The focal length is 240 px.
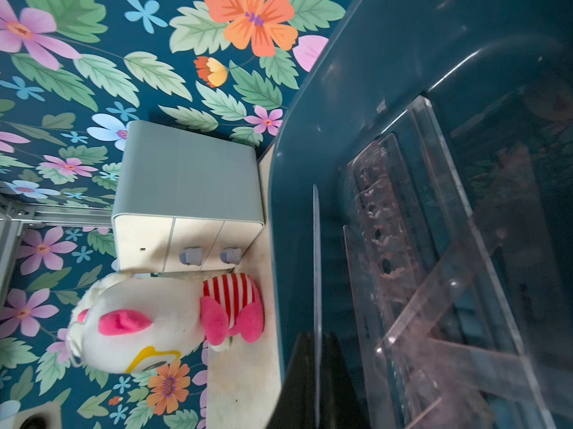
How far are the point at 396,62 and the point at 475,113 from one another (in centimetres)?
4.8

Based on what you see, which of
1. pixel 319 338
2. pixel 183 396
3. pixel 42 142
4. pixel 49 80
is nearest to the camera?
pixel 319 338

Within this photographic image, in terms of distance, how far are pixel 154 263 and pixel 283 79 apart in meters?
0.310

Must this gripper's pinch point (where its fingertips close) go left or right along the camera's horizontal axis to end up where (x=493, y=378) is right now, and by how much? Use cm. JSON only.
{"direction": "right", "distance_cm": 8.0}

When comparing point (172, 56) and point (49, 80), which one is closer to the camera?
point (172, 56)

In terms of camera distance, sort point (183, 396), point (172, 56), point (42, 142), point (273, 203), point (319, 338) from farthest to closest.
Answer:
point (183, 396) → point (42, 142) → point (172, 56) → point (273, 203) → point (319, 338)

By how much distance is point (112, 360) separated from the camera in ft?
0.830

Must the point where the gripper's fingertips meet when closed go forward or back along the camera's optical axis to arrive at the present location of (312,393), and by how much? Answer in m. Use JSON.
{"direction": "back", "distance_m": 0.029}

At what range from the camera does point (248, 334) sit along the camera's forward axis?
31.7 cm

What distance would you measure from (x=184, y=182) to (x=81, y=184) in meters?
0.356

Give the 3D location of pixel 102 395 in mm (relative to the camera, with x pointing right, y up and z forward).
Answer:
(-416, -389, 618)

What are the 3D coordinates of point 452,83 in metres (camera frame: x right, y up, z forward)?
(0.091, 0.067, 0.120)

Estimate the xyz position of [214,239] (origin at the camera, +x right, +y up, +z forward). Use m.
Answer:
(-0.100, -0.033, 0.358)

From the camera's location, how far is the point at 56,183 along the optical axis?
0.532 m

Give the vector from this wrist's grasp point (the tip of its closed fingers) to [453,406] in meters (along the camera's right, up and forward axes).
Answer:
(0.070, -0.041, 0.016)

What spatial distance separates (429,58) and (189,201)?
28.3 centimetres

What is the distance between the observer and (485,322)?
102 mm

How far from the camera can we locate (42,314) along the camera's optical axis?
61.6 centimetres

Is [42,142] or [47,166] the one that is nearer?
[42,142]

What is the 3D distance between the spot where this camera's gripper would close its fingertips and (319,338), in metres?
0.005

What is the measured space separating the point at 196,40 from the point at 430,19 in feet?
0.776

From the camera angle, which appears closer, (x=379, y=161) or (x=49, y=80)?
(x=379, y=161)

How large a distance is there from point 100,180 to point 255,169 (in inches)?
13.78

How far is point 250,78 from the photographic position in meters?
0.299

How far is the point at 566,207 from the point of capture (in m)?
0.080

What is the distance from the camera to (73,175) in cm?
50.8

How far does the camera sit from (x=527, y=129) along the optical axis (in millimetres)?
91
